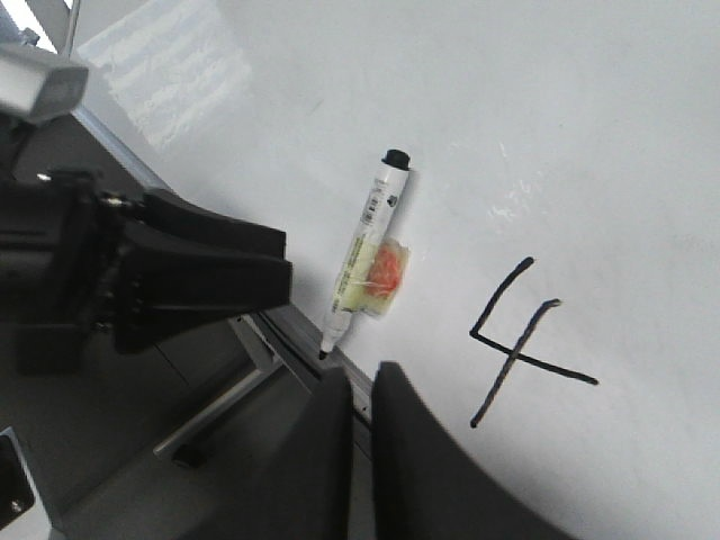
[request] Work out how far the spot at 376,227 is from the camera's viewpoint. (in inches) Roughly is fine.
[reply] Around 12 in
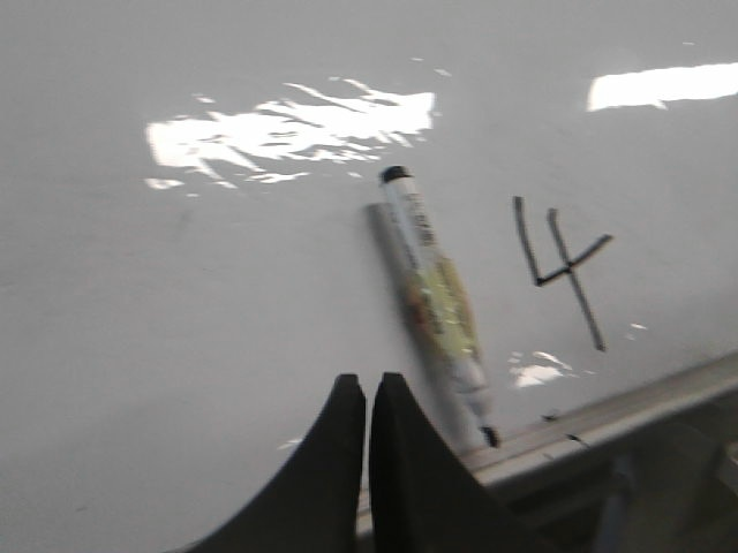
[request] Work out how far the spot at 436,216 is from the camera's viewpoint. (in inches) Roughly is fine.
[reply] Around 11 in
